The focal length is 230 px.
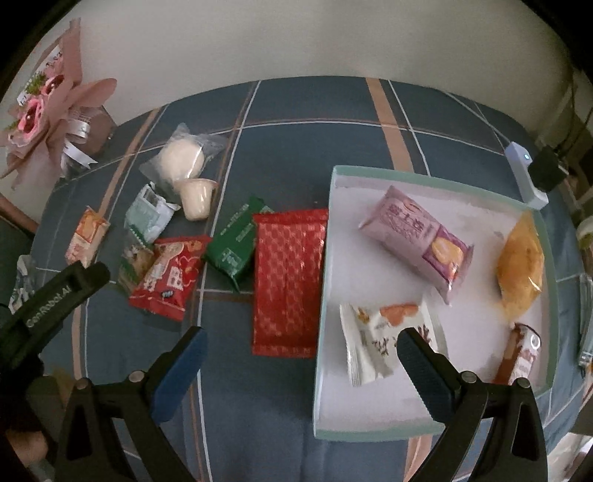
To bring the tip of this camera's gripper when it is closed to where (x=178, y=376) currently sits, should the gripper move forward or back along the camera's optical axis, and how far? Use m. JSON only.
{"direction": "back", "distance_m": 0.059}

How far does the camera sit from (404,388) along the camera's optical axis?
156 millimetres

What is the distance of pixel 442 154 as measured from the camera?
0.756 feet

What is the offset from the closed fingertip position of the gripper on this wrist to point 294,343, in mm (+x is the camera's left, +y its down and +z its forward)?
(6, 29, 43)

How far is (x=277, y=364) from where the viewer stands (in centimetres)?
17.4

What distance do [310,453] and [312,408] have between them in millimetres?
46

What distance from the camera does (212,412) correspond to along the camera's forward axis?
16.1 cm

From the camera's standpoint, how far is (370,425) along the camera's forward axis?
147 millimetres

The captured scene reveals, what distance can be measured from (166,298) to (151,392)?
121 mm

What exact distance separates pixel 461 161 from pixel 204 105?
41.3cm

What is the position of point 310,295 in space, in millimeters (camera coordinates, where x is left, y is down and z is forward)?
(-8, 27, 173)

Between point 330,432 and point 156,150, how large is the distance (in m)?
0.417

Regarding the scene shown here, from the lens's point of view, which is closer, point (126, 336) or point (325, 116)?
point (126, 336)

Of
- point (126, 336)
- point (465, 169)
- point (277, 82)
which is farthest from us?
point (277, 82)

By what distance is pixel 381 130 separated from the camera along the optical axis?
0.247 metres

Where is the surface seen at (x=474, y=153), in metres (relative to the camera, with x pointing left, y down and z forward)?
(-0.254, -0.157, 0.231)

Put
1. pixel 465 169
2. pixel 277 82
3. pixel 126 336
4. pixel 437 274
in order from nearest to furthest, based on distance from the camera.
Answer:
pixel 437 274, pixel 126 336, pixel 465 169, pixel 277 82

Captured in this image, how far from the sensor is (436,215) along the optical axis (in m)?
0.201

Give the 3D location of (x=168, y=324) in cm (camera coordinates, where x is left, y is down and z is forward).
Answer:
(12.9, 6.3, 19.0)

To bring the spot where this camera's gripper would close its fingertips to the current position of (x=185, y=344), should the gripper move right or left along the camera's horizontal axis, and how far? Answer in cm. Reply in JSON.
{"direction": "left", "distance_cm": 4.9}

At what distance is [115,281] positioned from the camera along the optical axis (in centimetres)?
21.0

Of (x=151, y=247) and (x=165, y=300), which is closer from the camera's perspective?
(x=165, y=300)

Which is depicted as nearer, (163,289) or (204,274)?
(163,289)

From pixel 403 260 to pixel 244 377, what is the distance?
0.167 m

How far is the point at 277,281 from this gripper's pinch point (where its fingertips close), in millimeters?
52

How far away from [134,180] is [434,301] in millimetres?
410

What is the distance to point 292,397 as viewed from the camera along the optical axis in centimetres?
16.4
